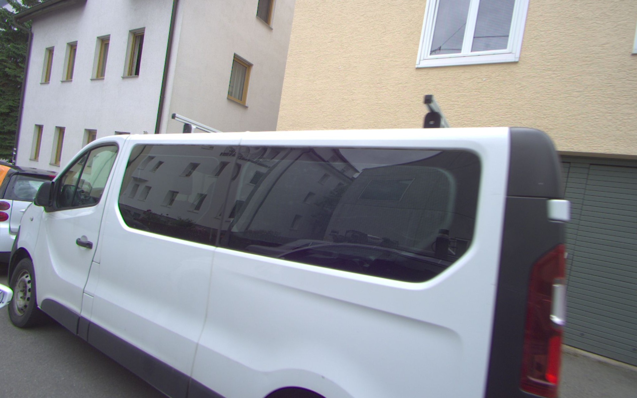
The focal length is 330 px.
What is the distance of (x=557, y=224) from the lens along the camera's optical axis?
1.10 metres

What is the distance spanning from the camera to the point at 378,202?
4.66ft

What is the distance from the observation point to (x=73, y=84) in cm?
1128

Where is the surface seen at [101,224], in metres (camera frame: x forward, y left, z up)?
(2.51, 1.67, -0.12)

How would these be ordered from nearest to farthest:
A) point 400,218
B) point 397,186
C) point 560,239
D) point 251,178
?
point 560,239 → point 400,218 → point 397,186 → point 251,178

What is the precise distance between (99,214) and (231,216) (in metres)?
1.43

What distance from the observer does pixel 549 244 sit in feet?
3.51

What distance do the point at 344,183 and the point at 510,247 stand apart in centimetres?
73

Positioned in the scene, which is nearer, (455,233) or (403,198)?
(455,233)

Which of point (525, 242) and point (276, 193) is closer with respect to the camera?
point (525, 242)

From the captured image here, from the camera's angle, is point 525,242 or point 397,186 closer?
point 525,242

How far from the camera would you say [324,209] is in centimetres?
149

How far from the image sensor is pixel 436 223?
3.83 feet

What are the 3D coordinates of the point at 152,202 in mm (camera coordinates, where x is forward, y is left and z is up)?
(2477, 1270, 40)

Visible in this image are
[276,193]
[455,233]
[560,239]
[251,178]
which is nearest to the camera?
[560,239]

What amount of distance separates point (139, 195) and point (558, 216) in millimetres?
2551

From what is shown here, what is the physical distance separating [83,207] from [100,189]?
596 mm

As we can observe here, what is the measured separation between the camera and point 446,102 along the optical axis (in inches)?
51.1

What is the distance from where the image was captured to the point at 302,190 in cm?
161

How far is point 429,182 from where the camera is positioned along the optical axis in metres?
1.32

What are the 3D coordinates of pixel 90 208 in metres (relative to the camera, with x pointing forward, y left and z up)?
(2.69, 1.89, -0.01)

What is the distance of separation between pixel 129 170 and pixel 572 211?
2718 millimetres

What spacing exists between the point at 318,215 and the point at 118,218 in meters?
1.73
